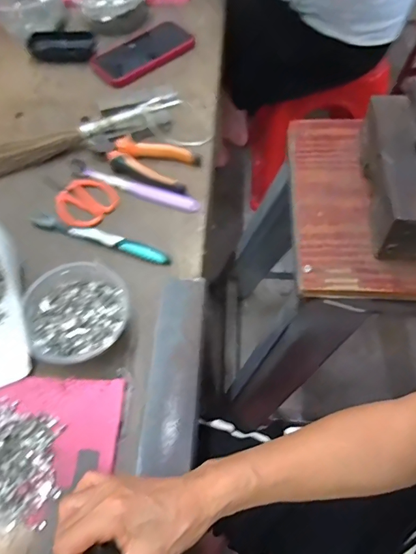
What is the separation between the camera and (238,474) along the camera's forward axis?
1.103ft

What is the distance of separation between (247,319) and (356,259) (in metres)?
0.742

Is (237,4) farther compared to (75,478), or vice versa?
(237,4)

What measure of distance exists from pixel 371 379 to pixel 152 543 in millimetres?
914

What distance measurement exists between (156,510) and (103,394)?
0.442 feet

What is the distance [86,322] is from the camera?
0.431 m

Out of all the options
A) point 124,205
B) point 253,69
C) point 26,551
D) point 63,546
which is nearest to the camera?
point 63,546

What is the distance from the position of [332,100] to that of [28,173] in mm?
875

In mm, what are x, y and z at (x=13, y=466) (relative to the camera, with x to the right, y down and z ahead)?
(-174, 170, 373)

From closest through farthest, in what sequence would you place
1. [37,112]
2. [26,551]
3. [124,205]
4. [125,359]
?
[26,551] < [125,359] < [124,205] < [37,112]

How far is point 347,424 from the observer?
0.360 metres

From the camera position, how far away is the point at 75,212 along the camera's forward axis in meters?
0.538

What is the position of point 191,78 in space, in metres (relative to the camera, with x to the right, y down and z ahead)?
(-0.025, -0.298, 0.639)

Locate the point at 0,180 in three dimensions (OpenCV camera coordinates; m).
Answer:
(-0.280, -0.130, 0.573)

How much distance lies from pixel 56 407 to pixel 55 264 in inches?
7.32

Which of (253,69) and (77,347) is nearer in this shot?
(77,347)

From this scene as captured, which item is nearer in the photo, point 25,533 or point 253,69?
point 25,533

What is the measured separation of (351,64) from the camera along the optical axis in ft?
3.419

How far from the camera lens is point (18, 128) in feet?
2.033

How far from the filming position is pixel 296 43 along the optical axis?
1050 mm

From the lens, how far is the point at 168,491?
322 millimetres

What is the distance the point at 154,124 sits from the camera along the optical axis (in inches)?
22.61

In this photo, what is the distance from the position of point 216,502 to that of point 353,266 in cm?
32.3
